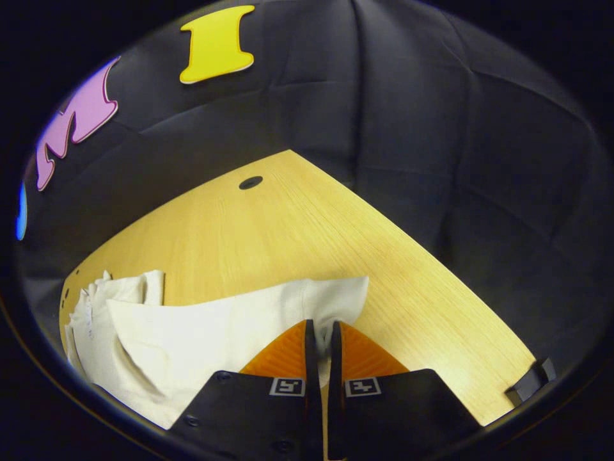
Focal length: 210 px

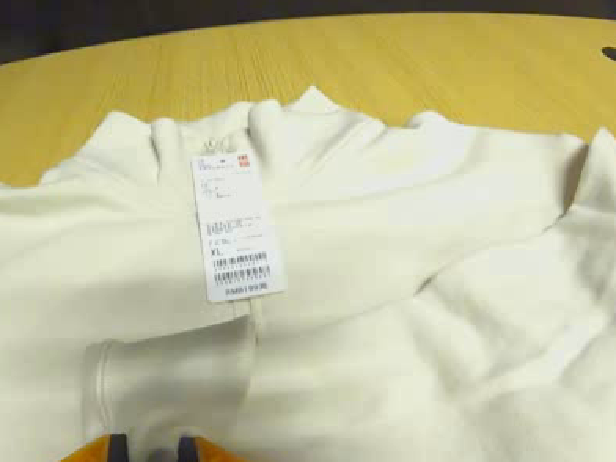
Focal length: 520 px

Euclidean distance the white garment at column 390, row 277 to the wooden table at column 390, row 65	0.285m
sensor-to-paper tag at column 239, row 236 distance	0.265m
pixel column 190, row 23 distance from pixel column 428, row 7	0.291m
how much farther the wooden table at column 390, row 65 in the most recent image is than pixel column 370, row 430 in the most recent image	0.270m
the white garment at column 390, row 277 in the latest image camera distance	0.244m
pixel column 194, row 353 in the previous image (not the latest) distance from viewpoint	0.144m
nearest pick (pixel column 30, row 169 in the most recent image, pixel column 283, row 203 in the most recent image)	Pixel column 283, row 203 in the most recent image
